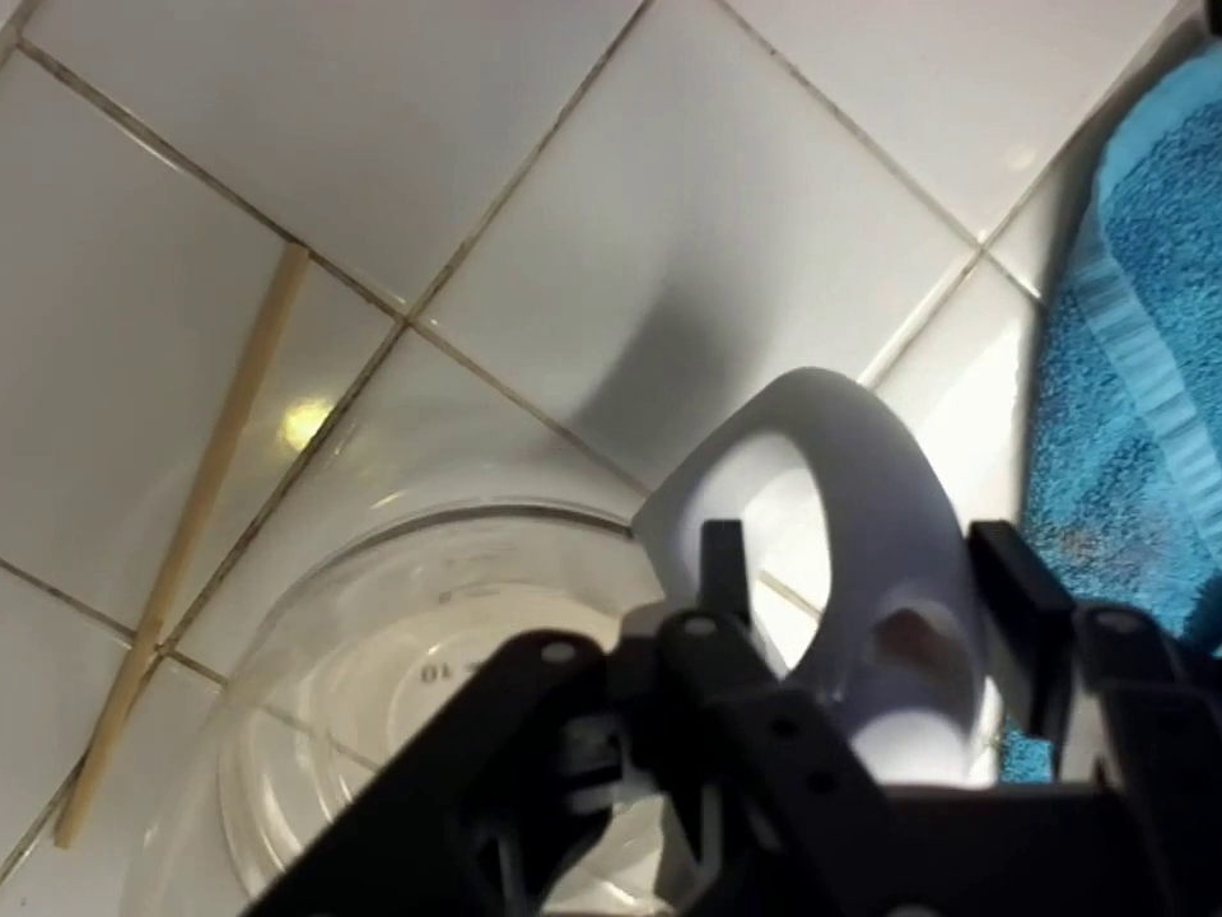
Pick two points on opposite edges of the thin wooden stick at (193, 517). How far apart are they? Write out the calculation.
Actual size ≈ 18.0 cm
Endpoints: (64, 847), (300, 246)
Size in the image = √((300 − 64)² + (847 − 246)²) = 646 px
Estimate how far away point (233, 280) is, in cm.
23.1
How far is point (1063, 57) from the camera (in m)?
0.25
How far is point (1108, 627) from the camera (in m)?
0.12
